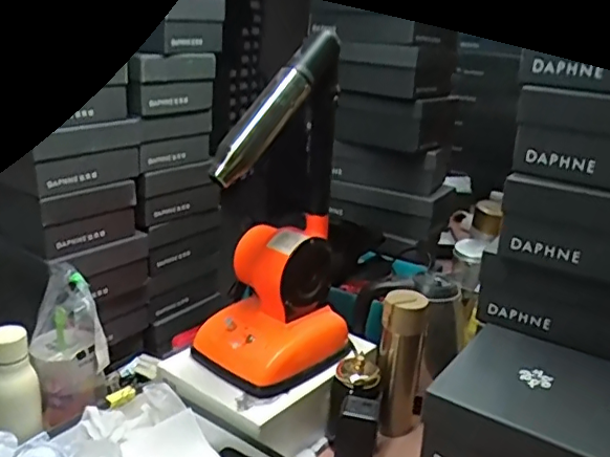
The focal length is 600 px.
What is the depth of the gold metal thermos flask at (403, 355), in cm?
97.5
